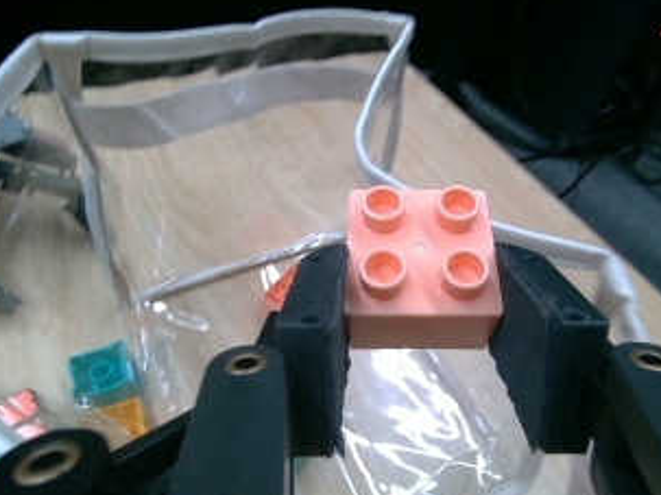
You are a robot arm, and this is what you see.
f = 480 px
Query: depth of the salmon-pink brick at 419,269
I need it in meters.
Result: 0.098 meters
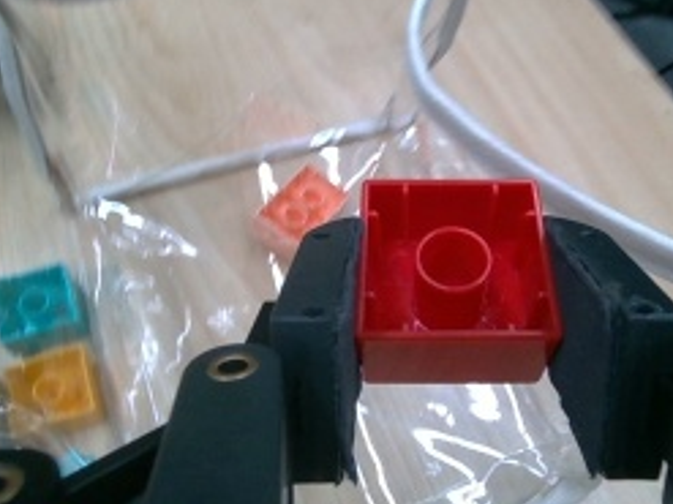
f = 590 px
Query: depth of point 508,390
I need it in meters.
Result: 0.308 meters
